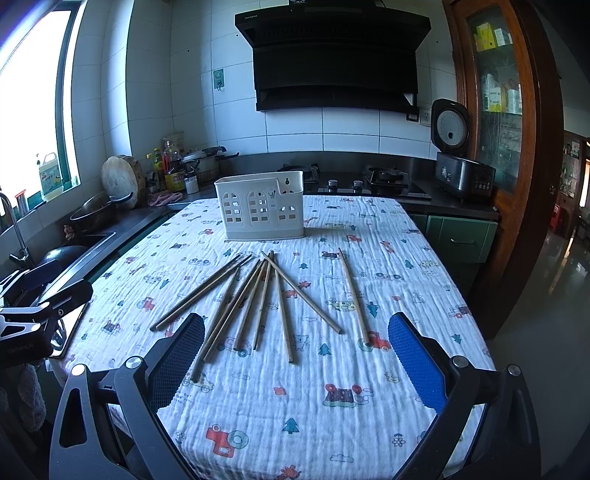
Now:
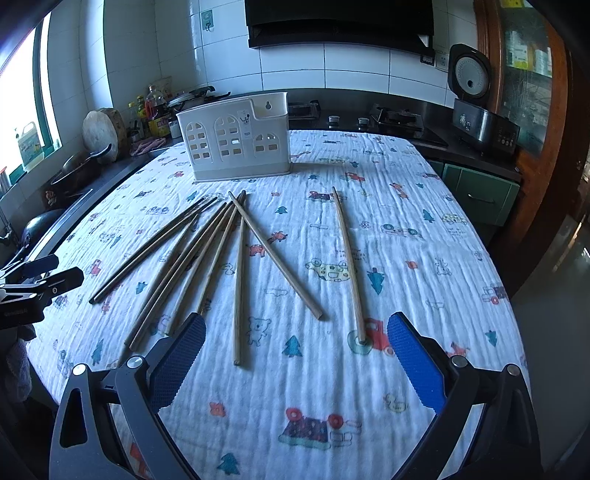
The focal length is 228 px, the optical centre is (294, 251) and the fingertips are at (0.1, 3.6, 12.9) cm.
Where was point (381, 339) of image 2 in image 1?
[379, 342]
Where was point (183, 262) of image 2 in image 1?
[237, 302]
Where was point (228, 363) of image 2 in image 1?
[283, 362]
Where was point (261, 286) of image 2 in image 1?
[298, 316]
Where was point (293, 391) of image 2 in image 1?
[328, 374]
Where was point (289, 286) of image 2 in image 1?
[317, 315]
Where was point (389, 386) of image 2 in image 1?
[386, 368]
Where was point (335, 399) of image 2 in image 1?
[354, 376]
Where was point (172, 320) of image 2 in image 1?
[237, 340]
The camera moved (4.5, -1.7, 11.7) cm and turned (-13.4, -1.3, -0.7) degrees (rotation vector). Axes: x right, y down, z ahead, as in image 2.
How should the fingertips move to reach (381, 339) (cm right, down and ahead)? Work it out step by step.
In image 1: (379, 342)
Lens distortion: too large to triangulate
Depth ≈ 16.7 cm
Right of the camera ≈ 7.2 cm
Down from the camera ≈ 7.2 cm
Offset = (right, down, depth) - fingertips = (7.2, 7.2, 16.7) - (0.1, 3.6, 12.9) = (7.1, 3.6, 3.8) cm
Between the fingers? no
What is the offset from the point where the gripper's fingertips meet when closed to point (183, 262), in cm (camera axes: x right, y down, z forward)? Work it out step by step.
In image 1: (237, 302)
Lens distortion: too large to triangulate
Depth ≈ 23.7 cm
Right of the camera ≈ -12.6 cm
Down from the camera ≈ 1.2 cm
Offset = (right, down, depth) - fingertips = (-12.6, 1.2, 23.7) - (0.1, 3.6, 12.9) = (-12.7, -2.4, 10.8) cm
Between the fingers? no
